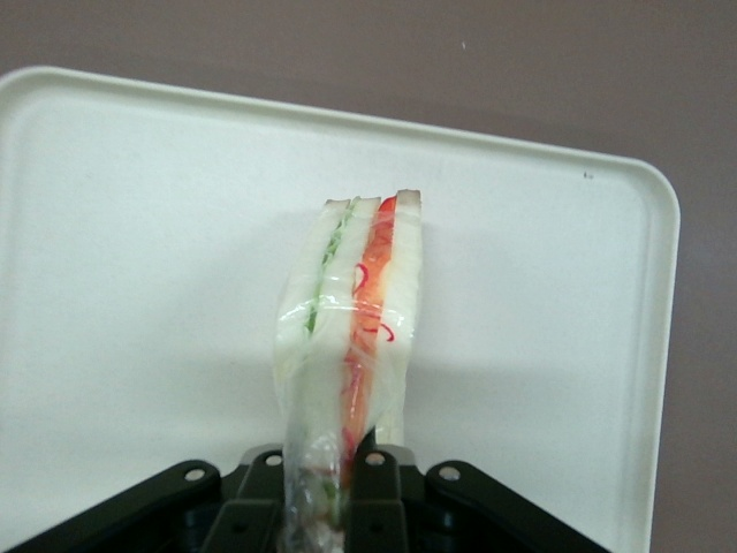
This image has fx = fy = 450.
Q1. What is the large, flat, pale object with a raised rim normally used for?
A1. Carrying or holding items

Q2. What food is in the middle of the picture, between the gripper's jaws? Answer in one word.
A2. Sandwich

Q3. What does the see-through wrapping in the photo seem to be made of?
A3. It seems to be made of thin, clear plastic.

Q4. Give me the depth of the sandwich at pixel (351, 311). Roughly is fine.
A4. 14 centimeters

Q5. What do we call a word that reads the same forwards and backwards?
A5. A word that reads the same in both directions is called a palindrome.

